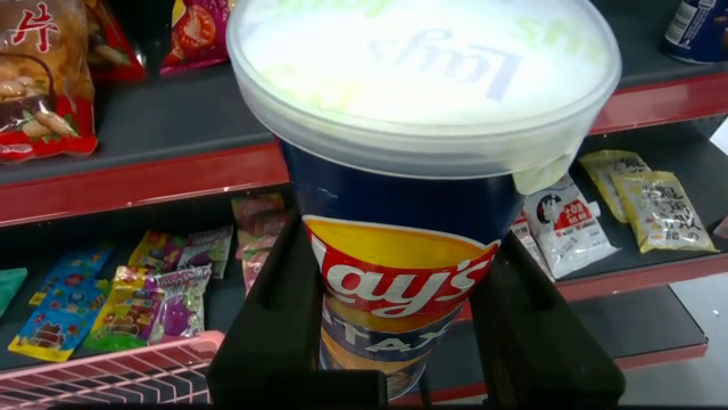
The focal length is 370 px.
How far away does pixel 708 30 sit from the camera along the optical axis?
345mm

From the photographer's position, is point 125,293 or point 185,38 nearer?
point 185,38

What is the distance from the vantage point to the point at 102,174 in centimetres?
34.7

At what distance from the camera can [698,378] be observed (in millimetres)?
1080

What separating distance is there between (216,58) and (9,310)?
2.494 ft

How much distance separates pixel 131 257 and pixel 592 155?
104.3cm

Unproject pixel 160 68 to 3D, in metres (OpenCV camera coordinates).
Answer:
(-0.258, -0.182, 0.454)

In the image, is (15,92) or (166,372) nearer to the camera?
(15,92)

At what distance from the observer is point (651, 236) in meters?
0.693

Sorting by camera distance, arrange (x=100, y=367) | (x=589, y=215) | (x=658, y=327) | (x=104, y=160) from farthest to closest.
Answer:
(x=658, y=327)
(x=589, y=215)
(x=100, y=367)
(x=104, y=160)

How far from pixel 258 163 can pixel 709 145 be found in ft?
3.320

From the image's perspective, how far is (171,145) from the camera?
1.142 feet

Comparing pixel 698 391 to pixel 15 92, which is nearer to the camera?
pixel 15 92

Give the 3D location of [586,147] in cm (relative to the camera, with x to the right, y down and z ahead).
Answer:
(49.7, -15.1, 82.8)

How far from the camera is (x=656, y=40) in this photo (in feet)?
1.264

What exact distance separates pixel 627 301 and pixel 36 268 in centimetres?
151.0

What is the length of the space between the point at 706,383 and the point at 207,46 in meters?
1.512

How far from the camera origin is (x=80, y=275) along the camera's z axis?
777 millimetres

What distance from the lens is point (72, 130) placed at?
0.356m

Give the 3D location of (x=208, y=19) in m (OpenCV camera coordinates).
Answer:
(-0.180, -0.220, 0.411)

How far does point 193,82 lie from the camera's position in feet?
1.428

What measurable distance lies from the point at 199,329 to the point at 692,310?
4.753 feet

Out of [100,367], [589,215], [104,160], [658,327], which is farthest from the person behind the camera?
[658,327]
